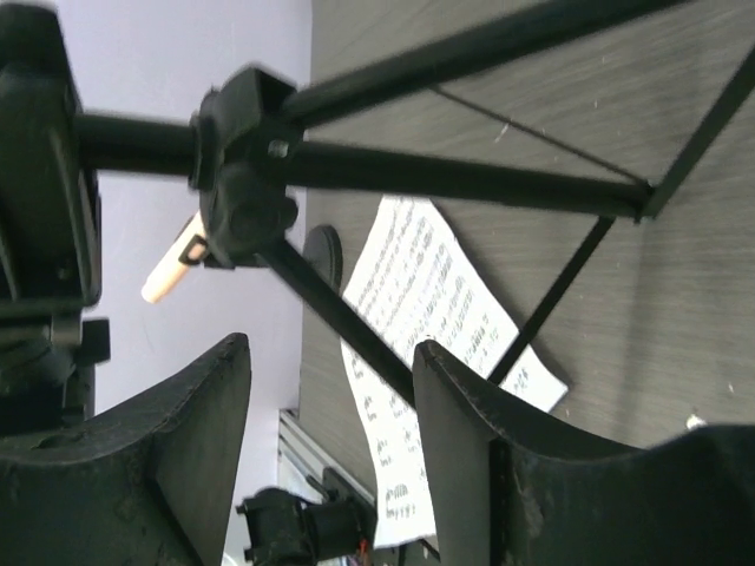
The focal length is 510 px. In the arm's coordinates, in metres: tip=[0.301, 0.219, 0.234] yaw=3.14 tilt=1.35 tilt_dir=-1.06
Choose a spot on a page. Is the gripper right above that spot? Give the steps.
Page: at (418, 294)
Going straight down, the gripper lands at: (753, 353)
Offset right in the image ≈ -0.277 m
Offset up in the image ≈ 0.064 m
Image right, in the arm's axes = (cos(yaw), sin(yaw)) = (cos(3.14), sin(3.14)) = (-1.000, 0.002)
Image up, in the arm's axes = (-sin(yaw), cos(yaw)) = (-0.002, -1.000)
Move = offset right · image right + offset up · image up = -0.277 · (-1.000, 0.002) + 0.064 · (-0.002, -1.000) = (0.277, -0.065) m
New position = tip + move = (0.301, 0.219) + (0.277, -0.065) = (0.578, 0.154) m
Distance to move = √(0.277² + (-0.065)²) = 0.285 m
Lined up (within 0.02 m)? 0.285 ≥ 0.02, so no
